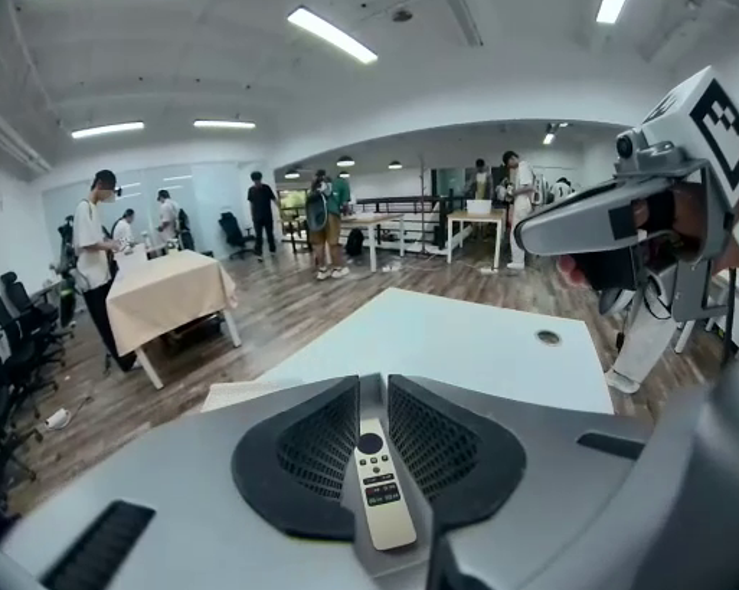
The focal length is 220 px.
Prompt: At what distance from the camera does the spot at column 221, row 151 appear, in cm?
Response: Its depth is about 394.9 cm.

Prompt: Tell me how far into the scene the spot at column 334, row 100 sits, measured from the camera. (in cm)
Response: That's 333.2 cm.

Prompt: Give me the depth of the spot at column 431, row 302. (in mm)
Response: It's 620 mm away.

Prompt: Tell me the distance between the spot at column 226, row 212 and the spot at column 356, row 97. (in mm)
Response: Just about 3953 mm.

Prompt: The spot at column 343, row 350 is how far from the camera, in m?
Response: Its depth is about 0.465 m.

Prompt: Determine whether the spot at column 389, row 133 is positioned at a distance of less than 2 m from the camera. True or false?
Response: False.

